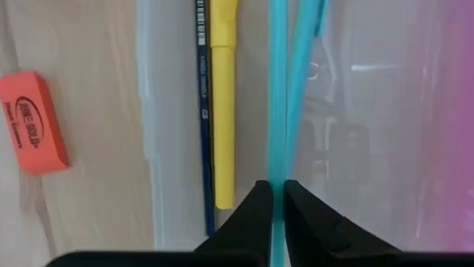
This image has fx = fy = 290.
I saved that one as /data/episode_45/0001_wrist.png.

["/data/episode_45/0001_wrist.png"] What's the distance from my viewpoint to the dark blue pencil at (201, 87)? Roughly 13.9 centimeters
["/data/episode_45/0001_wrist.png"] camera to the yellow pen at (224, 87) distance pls Roughly 13.5 centimeters
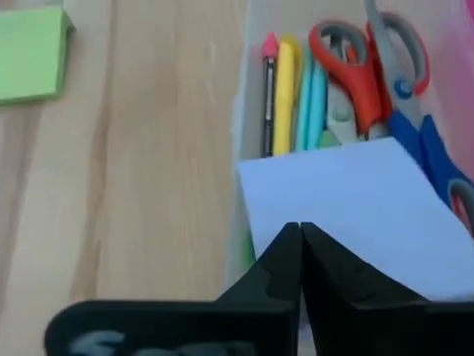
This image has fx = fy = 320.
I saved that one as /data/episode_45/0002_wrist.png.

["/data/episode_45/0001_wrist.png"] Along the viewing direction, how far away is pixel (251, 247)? Roughly 5.8 centimeters
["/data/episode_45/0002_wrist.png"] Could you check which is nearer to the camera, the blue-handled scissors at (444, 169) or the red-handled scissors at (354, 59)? The blue-handled scissors
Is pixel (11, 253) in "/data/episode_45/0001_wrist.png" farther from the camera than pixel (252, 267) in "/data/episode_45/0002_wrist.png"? Yes
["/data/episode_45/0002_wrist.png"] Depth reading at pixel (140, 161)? Roughly 20.2 centimeters
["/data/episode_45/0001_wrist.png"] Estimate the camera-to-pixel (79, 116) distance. Roughly 14.9 centimeters
